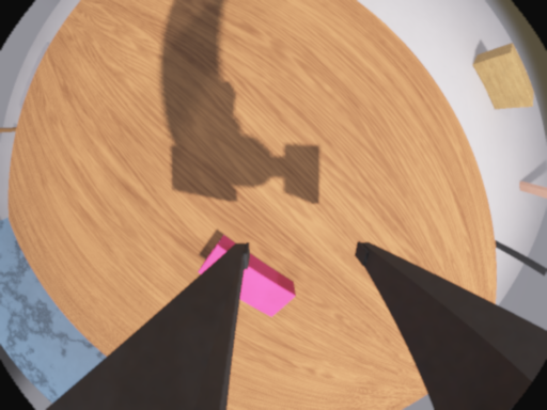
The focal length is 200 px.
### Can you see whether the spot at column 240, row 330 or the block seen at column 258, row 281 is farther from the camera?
The spot at column 240, row 330.

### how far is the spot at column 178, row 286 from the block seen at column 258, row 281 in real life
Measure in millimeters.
116 millimeters.

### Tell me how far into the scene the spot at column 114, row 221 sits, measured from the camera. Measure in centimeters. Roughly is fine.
20 centimeters.

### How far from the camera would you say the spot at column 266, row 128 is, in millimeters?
174 millimeters.

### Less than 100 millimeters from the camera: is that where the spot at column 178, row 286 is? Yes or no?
No.

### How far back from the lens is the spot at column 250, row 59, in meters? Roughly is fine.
0.16 meters.

